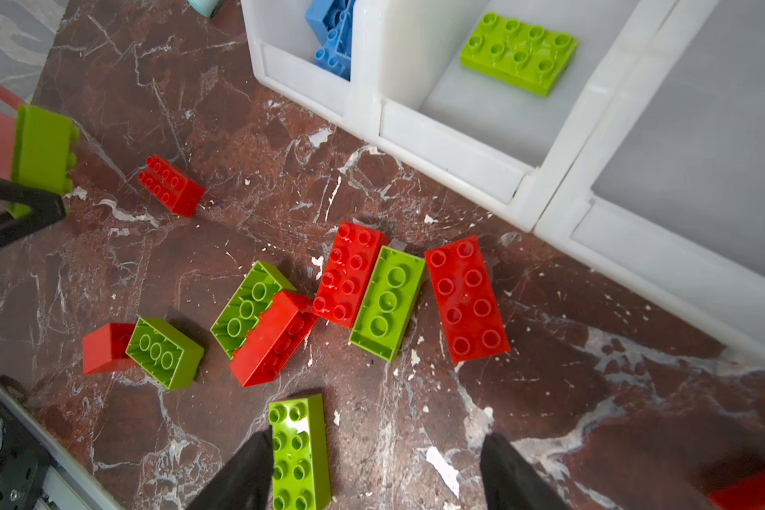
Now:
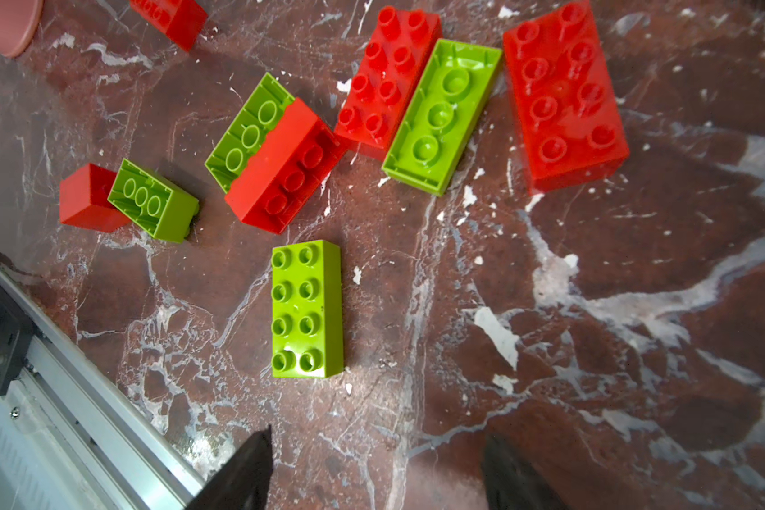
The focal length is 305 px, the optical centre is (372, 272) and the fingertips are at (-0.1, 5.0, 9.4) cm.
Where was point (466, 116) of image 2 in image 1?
[407, 299]
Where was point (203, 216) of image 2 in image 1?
[207, 360]
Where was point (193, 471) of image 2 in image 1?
out of view
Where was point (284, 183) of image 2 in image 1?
[276, 349]
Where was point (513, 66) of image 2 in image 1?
[432, 278]
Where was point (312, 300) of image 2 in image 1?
[302, 449]
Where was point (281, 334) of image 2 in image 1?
[280, 479]
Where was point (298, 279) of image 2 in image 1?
[290, 432]
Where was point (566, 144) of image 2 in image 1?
[469, 343]
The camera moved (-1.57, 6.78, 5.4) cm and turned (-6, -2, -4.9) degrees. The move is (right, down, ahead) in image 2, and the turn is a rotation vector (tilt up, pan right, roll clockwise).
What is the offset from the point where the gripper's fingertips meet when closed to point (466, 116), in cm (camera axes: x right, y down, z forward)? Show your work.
Match in image 1: (407, 299)
Lens distortion: small
Without the rotation = (407, 299) rotated by (6, 2, 4.9) degrees = (417, 270)
Disparity in y = 270 - 116 = 154 px
Pixels from centre = 270 - 272 = -2 px
Depth = (focal length · move down - pixels from centre · move ahead) / disparity = (305 · 6.78 - (-2) · 5.4) / 154 = (2067.9 - (-10.8)) / 154 = 2078.7 / 154 = 13.5 cm
Right of the camera ≈ 4.2 cm
Down from the camera ≈ -6.5 cm
Offset = (right, down, depth) - fingertips = (4.2, -6.5, 13.5) - (-0.1, 5.0, 9.4) = (4.3, -11.5, 4.1) cm
Is that point where the fingertips would close? no
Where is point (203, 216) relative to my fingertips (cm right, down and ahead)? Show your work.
Match in image 1: (207, 360)
Lens distortion: small, but non-square pixels can throw off triangulation
Depth by eye ≈ 21.4 cm
Right of the camera ≈ -11.9 cm
Down from the camera ≈ -3.7 cm
Offset = (right, down, depth) - fingertips = (-11.9, -3.7, 21.4) - (-0.1, 5.0, 9.4) = (-11.8, -8.7, 12.0) cm
Is that point where the fingertips would close? no
